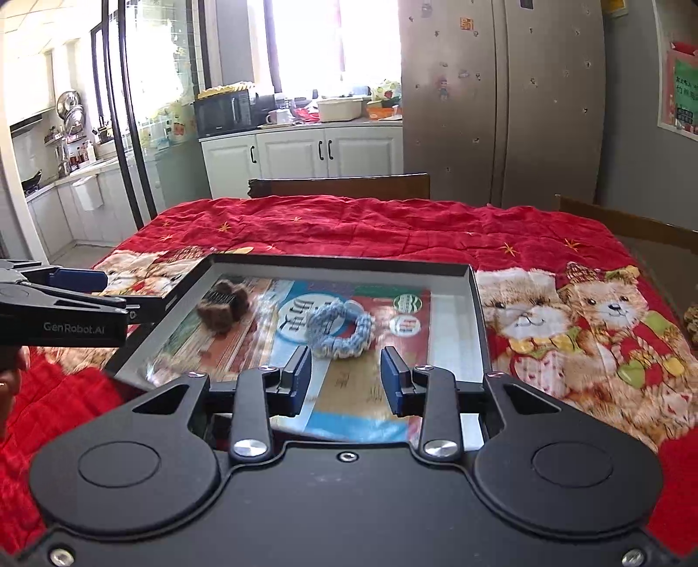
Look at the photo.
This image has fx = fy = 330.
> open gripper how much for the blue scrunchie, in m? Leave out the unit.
0.061
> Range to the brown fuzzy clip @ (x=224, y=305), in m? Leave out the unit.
0.307
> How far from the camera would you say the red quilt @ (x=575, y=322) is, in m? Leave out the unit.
0.286
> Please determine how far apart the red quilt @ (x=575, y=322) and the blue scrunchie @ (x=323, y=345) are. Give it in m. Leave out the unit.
0.268
